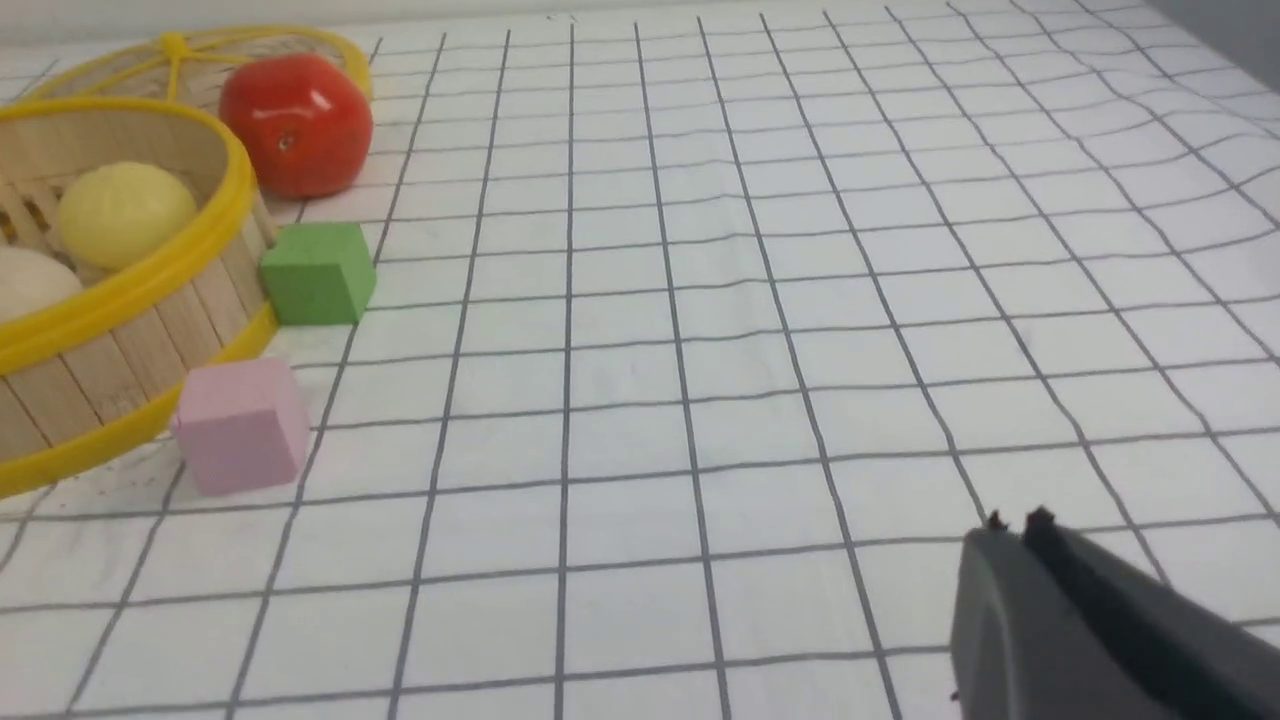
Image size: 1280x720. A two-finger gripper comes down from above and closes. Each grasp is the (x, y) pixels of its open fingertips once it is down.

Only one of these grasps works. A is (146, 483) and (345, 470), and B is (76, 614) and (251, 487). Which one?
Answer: A

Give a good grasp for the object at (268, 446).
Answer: [[174, 457], [335, 430]]

